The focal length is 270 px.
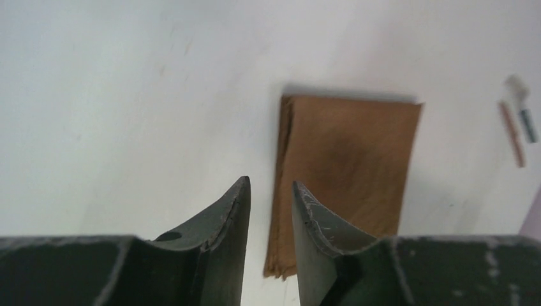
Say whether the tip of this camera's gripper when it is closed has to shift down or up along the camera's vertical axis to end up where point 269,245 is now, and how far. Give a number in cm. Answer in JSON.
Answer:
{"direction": "down", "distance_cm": 9.9}

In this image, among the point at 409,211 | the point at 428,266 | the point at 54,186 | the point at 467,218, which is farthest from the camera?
the point at 467,218

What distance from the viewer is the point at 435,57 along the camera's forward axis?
0.417m

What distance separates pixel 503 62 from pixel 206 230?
64.8 centimetres

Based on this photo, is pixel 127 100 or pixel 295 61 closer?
pixel 127 100

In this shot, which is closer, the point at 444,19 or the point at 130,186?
the point at 130,186

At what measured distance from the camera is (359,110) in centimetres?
35.3

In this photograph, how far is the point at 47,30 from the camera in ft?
0.690

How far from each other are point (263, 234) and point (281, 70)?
7.91 inches

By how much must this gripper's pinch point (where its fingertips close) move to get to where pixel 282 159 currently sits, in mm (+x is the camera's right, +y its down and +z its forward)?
(14, -12, 178)

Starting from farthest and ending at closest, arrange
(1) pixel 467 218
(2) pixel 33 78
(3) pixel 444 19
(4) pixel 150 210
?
1. (1) pixel 467 218
2. (3) pixel 444 19
3. (4) pixel 150 210
4. (2) pixel 33 78

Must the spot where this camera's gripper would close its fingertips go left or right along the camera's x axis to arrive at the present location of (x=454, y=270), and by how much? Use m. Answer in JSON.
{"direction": "right", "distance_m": 0.023}

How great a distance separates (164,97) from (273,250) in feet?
0.744

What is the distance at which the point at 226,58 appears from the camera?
0.907ft

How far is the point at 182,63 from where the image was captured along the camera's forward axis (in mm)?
259

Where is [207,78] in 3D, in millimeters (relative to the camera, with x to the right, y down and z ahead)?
(-64, -75, 273)

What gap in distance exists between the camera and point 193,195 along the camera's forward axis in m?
0.293

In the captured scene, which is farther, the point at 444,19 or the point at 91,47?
the point at 444,19

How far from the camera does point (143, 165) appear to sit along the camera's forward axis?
0.864 feet

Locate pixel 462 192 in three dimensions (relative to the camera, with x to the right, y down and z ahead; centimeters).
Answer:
(38.2, 7.6, 54.4)

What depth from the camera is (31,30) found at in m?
0.206

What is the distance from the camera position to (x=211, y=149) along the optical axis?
291mm

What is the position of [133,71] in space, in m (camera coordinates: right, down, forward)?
(-0.123, -0.074, 0.242)

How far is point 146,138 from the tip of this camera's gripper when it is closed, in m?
0.164

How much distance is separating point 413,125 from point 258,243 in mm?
278

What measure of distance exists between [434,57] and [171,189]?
1.377 feet

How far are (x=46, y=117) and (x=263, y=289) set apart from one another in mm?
310
